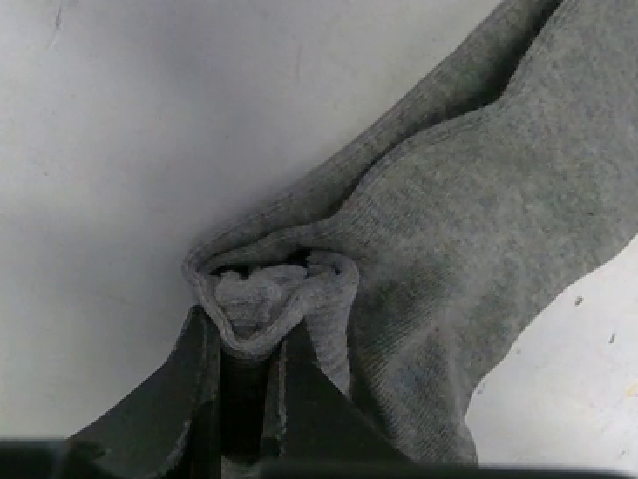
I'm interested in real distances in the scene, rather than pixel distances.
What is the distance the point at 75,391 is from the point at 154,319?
0.087 ft

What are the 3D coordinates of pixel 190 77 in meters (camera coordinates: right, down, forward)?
(-0.025, -0.031, 0.130)

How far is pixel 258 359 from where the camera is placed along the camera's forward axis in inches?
4.47

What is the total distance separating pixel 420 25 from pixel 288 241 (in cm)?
5.3

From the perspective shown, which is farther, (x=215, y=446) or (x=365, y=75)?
(x=365, y=75)

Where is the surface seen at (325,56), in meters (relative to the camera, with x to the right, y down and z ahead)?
(0.001, -0.037, 0.137)

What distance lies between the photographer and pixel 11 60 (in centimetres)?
11.7

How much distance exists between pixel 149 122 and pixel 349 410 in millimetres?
71

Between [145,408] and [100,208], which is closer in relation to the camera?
[145,408]

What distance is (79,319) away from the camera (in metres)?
0.15

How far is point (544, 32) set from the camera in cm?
14.4

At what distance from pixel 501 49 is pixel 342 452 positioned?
0.10 metres

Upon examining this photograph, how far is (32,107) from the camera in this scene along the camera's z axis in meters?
0.12

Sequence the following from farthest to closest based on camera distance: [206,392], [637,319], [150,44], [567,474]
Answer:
[637,319], [150,44], [206,392], [567,474]

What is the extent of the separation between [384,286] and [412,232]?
0.049ft

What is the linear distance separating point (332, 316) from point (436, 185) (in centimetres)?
3.8

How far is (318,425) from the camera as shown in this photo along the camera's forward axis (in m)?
0.08

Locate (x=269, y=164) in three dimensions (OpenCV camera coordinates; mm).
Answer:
(-11, -16, 145)

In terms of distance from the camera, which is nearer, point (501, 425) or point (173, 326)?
point (173, 326)

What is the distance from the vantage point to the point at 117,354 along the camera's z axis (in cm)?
15.8

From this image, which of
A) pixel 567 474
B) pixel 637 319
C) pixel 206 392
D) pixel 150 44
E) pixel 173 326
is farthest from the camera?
pixel 637 319

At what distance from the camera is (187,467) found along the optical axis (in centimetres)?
6.6

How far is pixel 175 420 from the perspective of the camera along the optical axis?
84 mm
